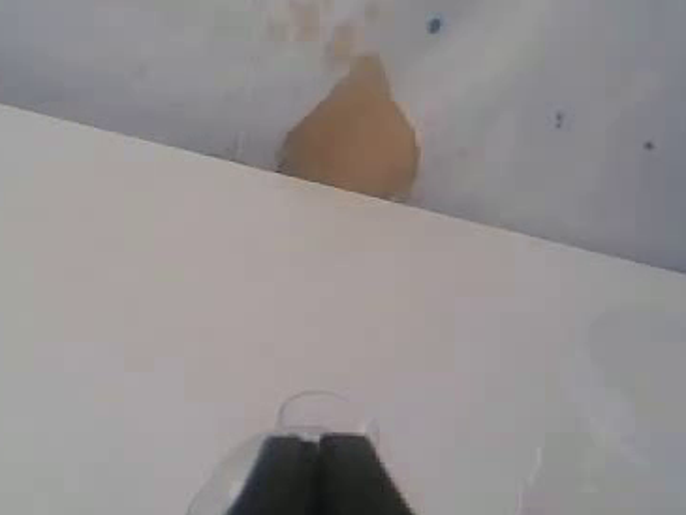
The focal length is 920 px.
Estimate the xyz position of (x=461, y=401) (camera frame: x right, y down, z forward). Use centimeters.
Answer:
(6.2, 7.6, 49.2)

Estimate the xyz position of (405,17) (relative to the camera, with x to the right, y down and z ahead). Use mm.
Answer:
(44, -169, 653)

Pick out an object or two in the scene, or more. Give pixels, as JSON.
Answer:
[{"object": "clear dome cap", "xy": [324, 420]}]

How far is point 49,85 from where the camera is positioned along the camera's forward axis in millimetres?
704

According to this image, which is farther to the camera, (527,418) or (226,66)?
(226,66)

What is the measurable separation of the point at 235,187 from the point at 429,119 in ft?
0.51

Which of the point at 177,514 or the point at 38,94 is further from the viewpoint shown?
the point at 38,94

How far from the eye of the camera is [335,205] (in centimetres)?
67.6

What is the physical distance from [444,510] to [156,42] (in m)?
0.42

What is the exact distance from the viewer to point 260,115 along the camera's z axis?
701 mm

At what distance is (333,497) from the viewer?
98mm

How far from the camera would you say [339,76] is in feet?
2.23

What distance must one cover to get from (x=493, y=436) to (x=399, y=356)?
0.07 metres

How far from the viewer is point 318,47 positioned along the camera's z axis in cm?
67.0

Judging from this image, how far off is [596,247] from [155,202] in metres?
0.35

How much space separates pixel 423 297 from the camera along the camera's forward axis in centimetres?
58.3

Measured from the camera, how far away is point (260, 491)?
98 millimetres

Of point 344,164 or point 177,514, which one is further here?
point 344,164
